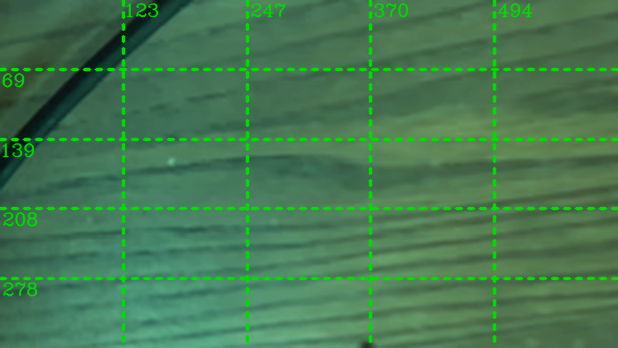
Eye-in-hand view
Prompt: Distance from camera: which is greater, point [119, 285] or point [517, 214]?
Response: Point [517, 214].

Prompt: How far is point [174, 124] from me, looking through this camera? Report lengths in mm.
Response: Around 143 millimeters.

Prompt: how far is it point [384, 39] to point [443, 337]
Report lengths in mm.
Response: Around 77 millimeters.

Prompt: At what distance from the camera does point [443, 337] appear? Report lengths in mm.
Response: Around 189 millimeters.

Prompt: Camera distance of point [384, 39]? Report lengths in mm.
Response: Around 150 millimeters.

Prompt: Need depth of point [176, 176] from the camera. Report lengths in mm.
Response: Around 148 millimeters.

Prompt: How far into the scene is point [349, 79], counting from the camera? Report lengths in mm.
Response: Around 151 millimeters.

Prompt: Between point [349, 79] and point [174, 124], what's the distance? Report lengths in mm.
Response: Around 34 millimeters.

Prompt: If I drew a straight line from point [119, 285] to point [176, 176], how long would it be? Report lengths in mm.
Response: Around 27 millimeters.

